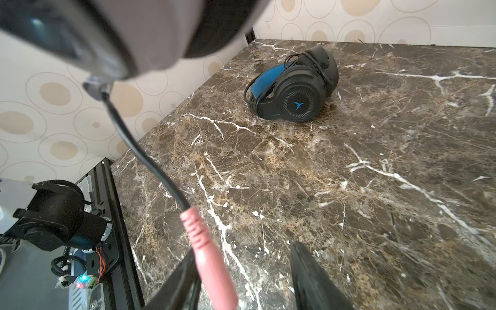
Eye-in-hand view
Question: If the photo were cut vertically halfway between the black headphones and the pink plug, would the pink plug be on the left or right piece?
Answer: left

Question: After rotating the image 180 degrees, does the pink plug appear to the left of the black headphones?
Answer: no

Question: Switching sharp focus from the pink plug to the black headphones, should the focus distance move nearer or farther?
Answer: farther

